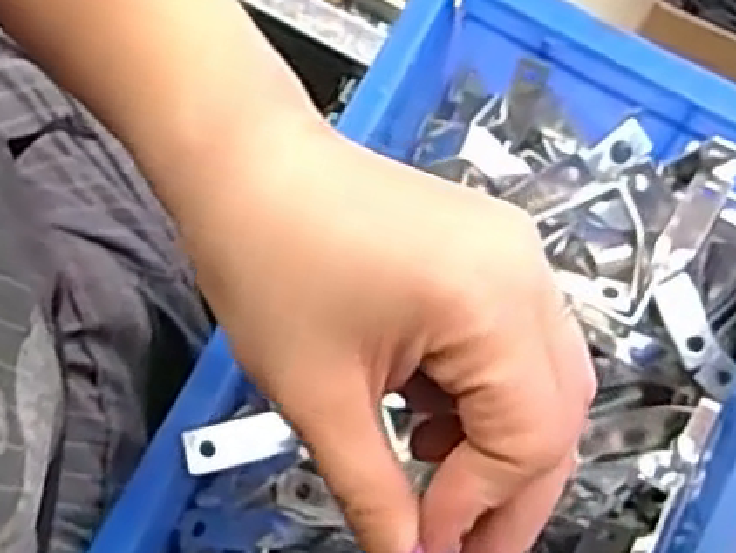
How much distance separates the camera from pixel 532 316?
24.7 cm

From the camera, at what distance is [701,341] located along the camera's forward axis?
43.8cm

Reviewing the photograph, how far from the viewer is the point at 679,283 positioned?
1.463 ft

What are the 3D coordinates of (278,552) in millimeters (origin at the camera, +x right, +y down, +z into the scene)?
(-35, 108, 440)

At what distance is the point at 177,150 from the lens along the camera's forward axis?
27.0 cm

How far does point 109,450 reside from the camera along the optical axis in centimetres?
42.5

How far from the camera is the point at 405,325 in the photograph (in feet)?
0.79

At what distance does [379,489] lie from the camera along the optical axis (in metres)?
0.26

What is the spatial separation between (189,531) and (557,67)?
9.62 inches

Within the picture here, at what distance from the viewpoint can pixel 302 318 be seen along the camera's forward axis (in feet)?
0.83

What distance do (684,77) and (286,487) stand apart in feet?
0.75

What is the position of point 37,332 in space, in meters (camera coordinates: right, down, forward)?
(-0.095, 0.016, 0.325)

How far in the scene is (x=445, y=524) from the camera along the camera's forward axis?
259 mm

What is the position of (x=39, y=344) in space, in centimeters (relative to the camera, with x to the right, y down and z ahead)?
(-9.5, 2.0, 32.5)
